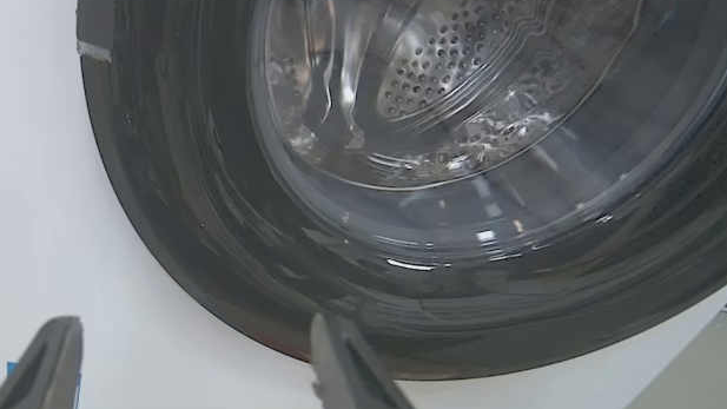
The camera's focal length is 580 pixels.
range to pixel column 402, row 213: 495 mm.
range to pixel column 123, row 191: 358 mm.
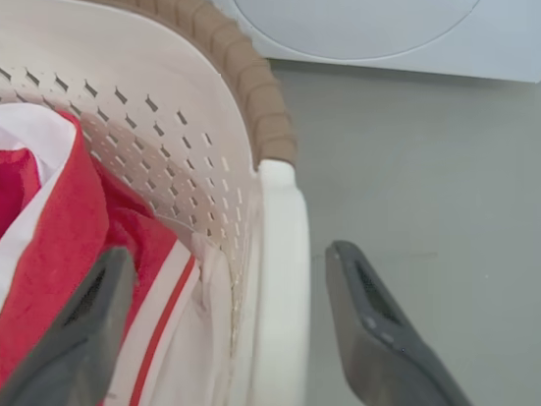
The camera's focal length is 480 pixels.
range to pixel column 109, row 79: 168 mm.
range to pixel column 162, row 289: 200 mm.
